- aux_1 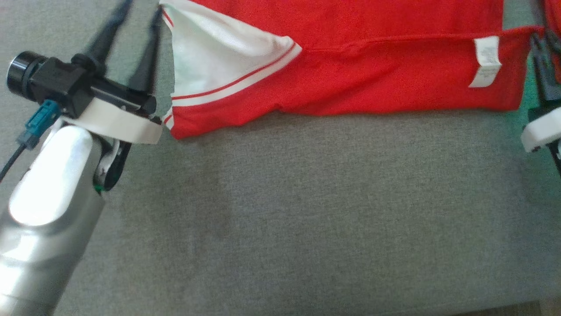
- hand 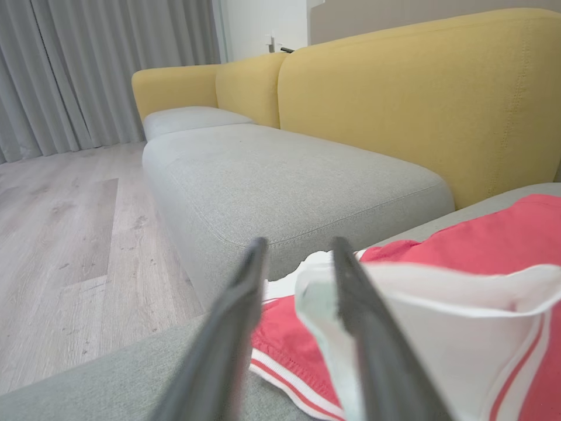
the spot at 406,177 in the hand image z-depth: 0.60 m
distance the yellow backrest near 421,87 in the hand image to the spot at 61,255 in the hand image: 1.34 m
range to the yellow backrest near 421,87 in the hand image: 0.70 m
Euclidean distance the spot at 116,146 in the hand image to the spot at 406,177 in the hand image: 3.17 m
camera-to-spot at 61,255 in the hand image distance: 1.10 m
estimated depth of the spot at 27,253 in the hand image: 1.14 m
